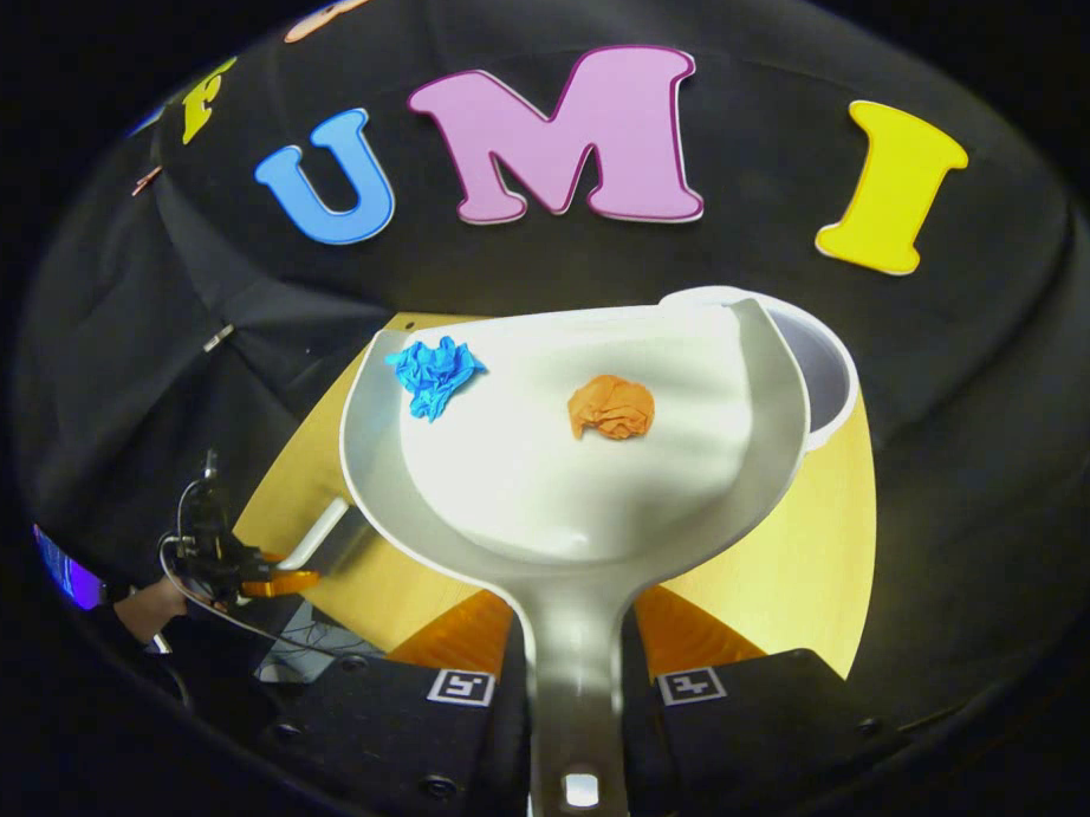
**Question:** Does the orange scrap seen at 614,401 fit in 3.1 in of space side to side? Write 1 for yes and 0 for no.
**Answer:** 1

